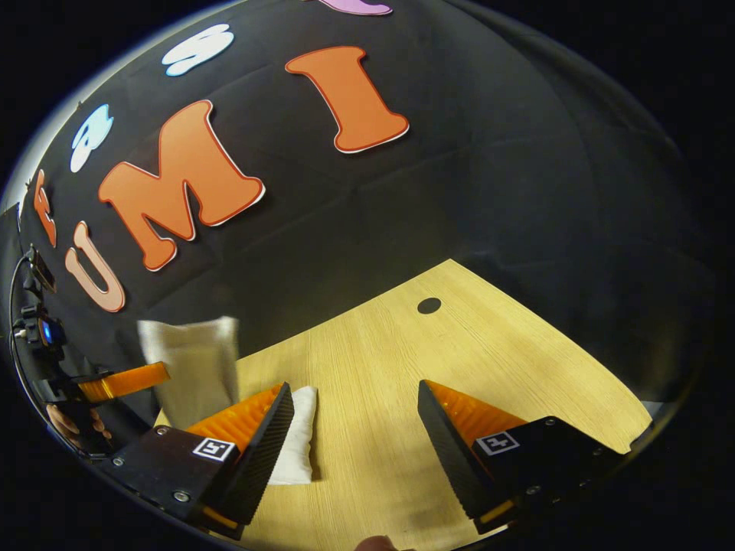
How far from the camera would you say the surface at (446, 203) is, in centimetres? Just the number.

50.5

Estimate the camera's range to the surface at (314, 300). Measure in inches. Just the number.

22.7

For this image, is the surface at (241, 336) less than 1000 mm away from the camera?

yes

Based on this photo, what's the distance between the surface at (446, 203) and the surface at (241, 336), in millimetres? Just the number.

627

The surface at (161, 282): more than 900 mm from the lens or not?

no

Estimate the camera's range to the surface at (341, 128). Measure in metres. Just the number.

0.373

